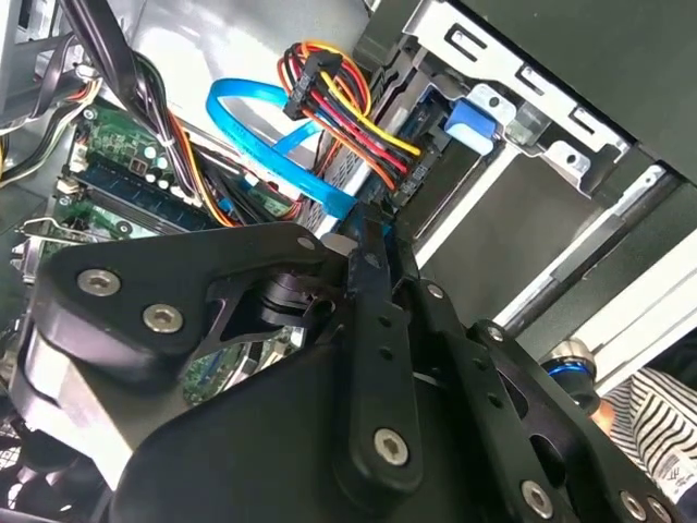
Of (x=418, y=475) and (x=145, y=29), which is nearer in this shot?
(x=418, y=475)

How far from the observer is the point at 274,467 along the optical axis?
0.197 feet

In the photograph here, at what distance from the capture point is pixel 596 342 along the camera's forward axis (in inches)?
16.35

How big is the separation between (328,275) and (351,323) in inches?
1.10

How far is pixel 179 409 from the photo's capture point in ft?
0.227

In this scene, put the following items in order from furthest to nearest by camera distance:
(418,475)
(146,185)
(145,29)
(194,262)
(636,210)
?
(146,185) > (145,29) > (636,210) > (194,262) > (418,475)

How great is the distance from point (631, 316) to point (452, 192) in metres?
0.334

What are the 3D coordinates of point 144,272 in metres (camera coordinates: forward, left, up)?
(0.077, 0.036, -0.002)

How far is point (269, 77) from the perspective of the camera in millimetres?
284

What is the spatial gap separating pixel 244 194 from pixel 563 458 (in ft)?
0.708

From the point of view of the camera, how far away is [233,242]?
0.097 m

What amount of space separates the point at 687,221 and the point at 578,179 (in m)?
0.037

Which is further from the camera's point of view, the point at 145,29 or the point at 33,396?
the point at 145,29

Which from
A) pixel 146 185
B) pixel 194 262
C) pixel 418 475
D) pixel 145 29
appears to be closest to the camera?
pixel 418 475

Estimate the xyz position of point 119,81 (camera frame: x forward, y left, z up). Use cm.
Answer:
(18.2, 9.7, 7.6)

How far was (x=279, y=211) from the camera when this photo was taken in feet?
0.994

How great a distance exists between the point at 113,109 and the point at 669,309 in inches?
19.14

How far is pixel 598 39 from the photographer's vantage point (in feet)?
0.378

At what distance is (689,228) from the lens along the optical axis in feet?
0.479

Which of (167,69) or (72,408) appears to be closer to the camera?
(72,408)

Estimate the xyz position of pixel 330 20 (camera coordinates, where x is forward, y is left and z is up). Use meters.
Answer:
(0.265, 0.010, 0.148)

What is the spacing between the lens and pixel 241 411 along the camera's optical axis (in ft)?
0.215

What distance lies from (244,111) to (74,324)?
0.257m
